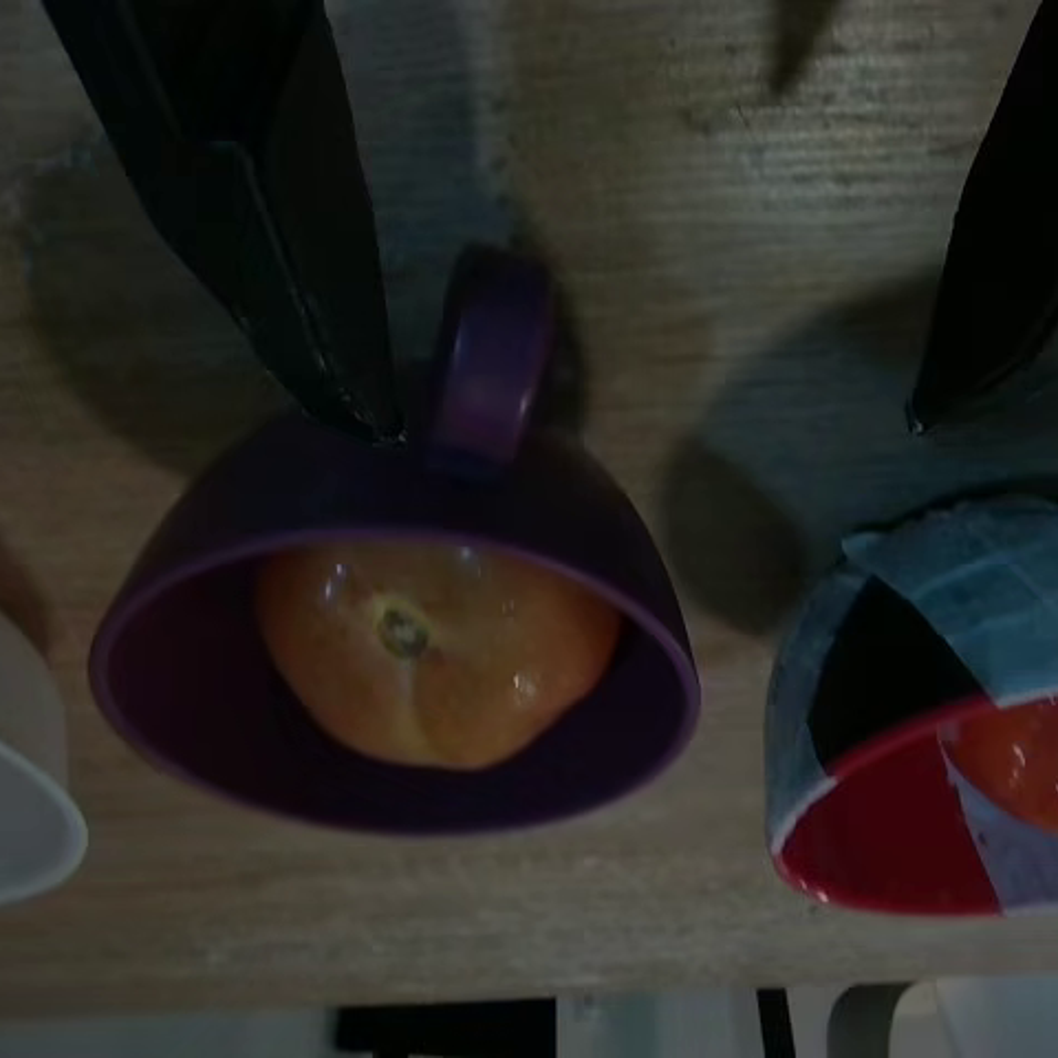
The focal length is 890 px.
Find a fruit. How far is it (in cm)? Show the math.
Location: (435, 655)
Edge pixels: (265, 642), (606, 667)
Apparent span = sqrt((606 - 265)**2 + (667 - 642)**2) = 342 px
True span ~ 6.3 cm
Distance = focal length * true span / apparent span = 890 * 6.3 / 342 = 16.4 cm
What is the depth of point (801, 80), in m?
0.14
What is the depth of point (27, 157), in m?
0.14
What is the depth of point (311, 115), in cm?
7.3
